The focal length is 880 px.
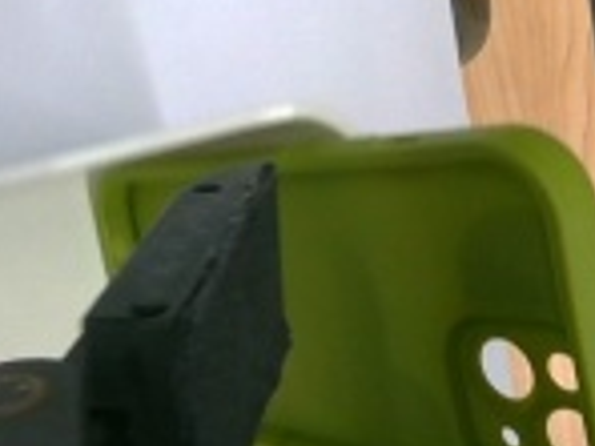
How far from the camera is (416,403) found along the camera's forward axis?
182 millimetres

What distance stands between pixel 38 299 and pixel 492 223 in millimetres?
141

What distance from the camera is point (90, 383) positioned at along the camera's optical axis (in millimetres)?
74

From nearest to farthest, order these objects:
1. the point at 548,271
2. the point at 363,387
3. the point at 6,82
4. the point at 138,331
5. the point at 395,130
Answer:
the point at 138,331, the point at 548,271, the point at 363,387, the point at 6,82, the point at 395,130

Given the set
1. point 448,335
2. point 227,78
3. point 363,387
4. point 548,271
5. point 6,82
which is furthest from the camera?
point 227,78

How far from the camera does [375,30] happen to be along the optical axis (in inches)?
11.62

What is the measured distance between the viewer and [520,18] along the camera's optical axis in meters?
0.356

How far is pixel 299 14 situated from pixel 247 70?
2.7cm

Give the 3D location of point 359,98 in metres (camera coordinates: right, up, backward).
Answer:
(0.022, 0.042, -0.293)

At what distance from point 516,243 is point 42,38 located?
15.2 cm

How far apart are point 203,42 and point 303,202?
9.7cm

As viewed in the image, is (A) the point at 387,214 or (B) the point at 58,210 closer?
(A) the point at 387,214

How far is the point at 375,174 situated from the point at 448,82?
0.155 metres

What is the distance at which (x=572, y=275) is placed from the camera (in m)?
0.136

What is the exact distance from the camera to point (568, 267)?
136mm

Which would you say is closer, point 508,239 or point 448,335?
point 508,239

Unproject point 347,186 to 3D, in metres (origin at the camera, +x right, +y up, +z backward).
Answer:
(0.010, 0.007, -0.174)

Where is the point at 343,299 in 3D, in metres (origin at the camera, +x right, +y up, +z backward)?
(0.010, -0.016, -0.188)

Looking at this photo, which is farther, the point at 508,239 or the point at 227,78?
the point at 227,78

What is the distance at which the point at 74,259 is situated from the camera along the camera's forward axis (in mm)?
250

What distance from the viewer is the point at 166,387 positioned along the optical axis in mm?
73

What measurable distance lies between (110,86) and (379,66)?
92 mm

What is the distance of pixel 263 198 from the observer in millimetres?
96
